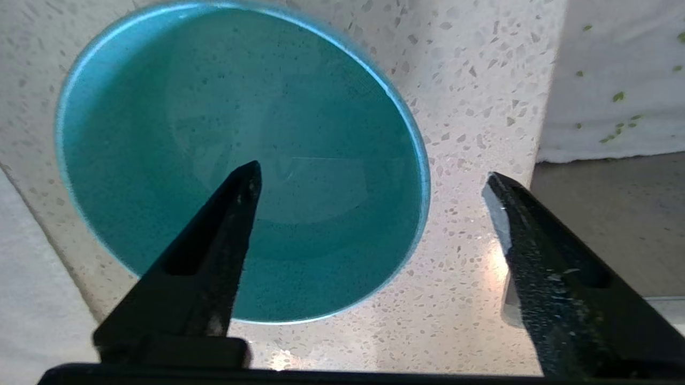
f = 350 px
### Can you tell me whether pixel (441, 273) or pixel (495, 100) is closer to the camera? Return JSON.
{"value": "pixel (495, 100)"}

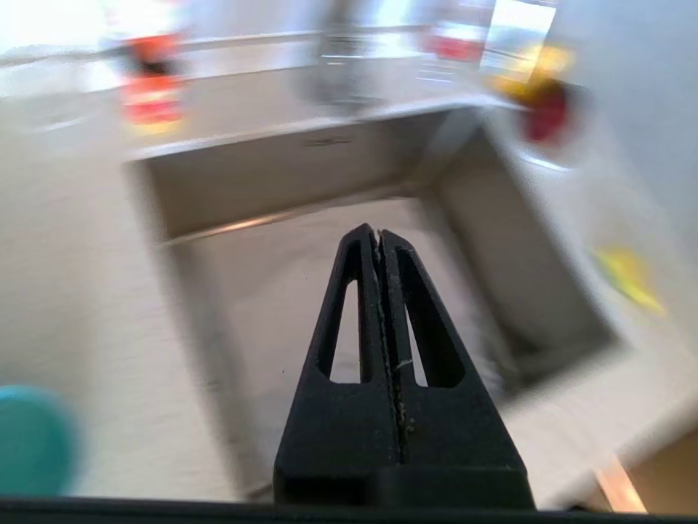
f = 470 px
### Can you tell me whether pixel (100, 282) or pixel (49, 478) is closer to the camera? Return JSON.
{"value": "pixel (49, 478)"}

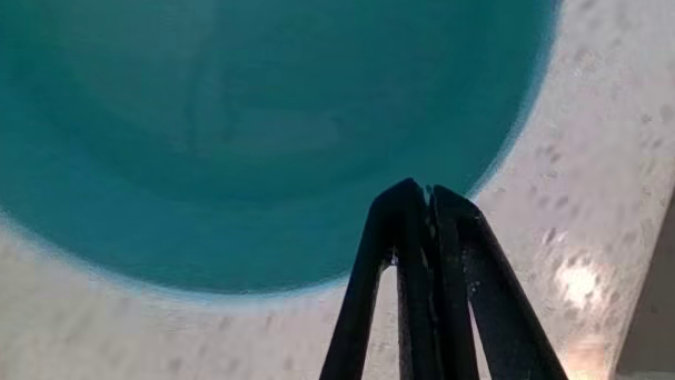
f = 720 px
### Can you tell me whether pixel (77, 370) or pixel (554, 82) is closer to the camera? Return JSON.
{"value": "pixel (554, 82)"}

